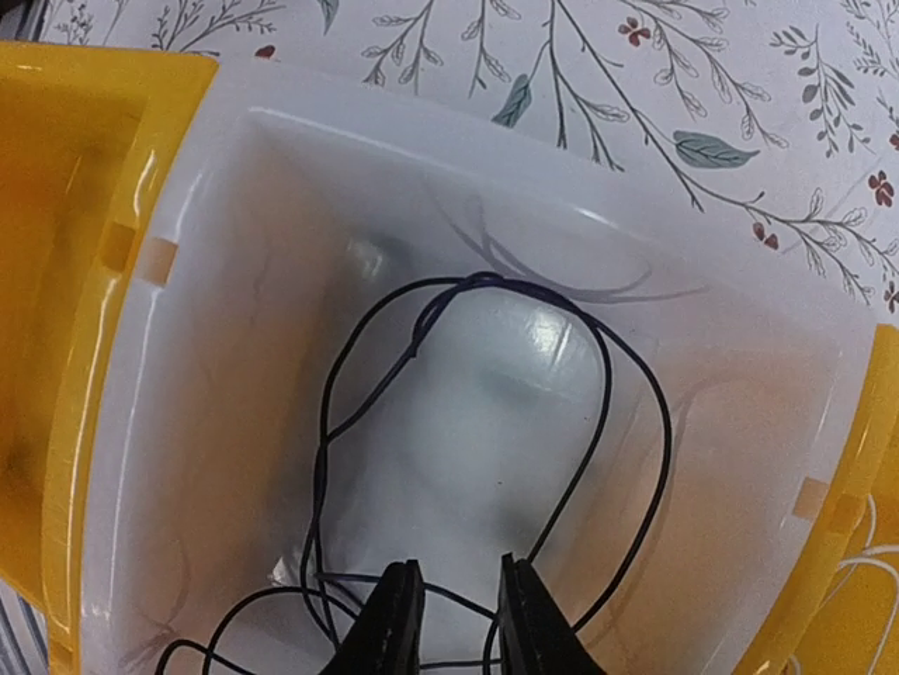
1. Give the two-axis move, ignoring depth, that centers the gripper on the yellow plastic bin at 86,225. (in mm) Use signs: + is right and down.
-135, -65
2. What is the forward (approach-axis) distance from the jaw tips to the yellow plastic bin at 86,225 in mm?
80
